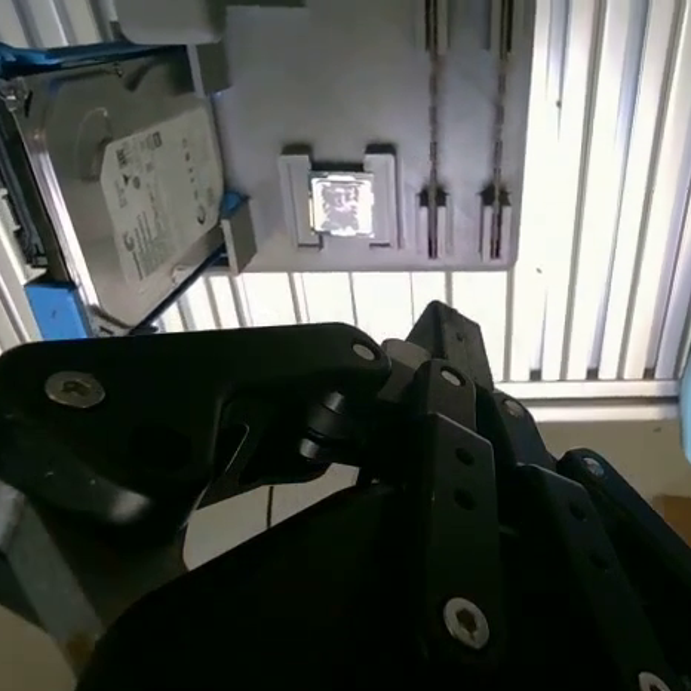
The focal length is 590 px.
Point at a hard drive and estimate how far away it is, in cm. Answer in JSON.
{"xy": [103, 147], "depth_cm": 22.1}
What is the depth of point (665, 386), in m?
0.41
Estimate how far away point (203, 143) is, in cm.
30.5
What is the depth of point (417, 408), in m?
0.10
